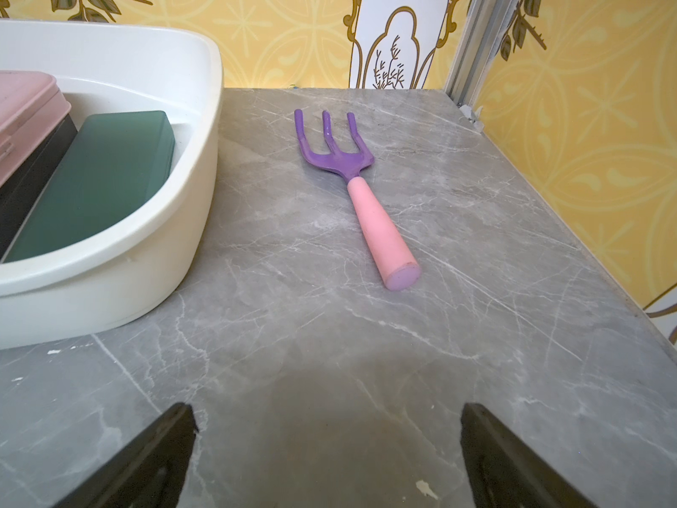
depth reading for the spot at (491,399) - 173mm
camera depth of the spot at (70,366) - 149mm
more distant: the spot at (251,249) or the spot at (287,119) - The spot at (287,119)
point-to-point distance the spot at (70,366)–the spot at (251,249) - 123mm
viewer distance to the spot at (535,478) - 68mm
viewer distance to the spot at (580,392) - 182mm
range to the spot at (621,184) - 291mm
